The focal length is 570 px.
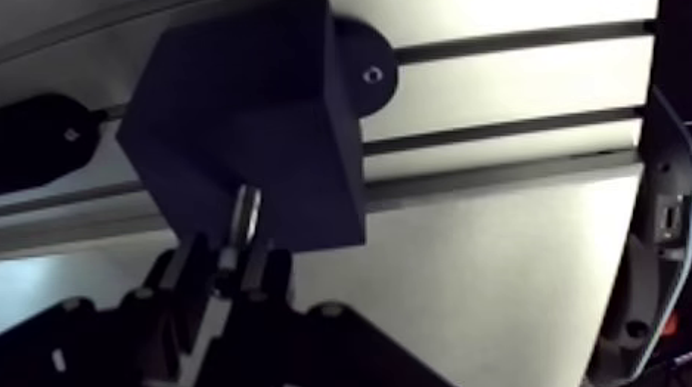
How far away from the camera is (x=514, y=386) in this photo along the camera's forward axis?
1.470 ft

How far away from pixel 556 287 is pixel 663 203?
91 mm

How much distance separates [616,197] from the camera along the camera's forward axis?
0.284 metres

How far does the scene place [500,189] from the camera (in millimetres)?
285

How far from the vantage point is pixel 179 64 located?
0.670 feet

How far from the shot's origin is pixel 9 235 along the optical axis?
332 mm

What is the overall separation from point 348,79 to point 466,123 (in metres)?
0.067

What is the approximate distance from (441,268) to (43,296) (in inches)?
11.06

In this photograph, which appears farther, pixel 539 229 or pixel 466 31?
pixel 539 229

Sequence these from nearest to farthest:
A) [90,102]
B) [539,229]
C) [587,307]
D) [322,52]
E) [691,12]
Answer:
[322,52] < [90,102] < [539,229] < [587,307] < [691,12]

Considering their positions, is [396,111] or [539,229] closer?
[396,111]

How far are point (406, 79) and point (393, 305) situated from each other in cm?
16.5

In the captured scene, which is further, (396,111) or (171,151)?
(396,111)

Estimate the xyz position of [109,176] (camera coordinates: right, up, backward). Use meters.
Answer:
(-0.130, 0.010, -0.293)

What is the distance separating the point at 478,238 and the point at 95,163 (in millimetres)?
216

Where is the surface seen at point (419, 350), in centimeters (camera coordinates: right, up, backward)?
(5.4, -11.5, -40.2)

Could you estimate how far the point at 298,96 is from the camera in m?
0.175

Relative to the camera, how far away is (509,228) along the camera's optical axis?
12.00 inches

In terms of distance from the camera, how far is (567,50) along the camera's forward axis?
23.7 cm

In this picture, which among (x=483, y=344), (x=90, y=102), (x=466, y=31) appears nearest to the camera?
(x=466, y=31)

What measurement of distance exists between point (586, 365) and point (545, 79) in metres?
0.285

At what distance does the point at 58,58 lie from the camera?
23.9 centimetres

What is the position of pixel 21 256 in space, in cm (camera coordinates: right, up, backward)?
(-21.6, -4.1, -33.0)
